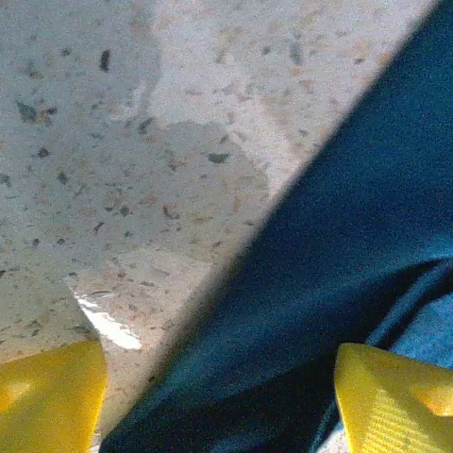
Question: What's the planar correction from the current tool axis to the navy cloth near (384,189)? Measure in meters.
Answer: right 0.042m and up 0.039m

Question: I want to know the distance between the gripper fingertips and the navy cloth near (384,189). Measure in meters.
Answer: around 0.061m

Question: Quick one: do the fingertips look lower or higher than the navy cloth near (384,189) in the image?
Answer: lower

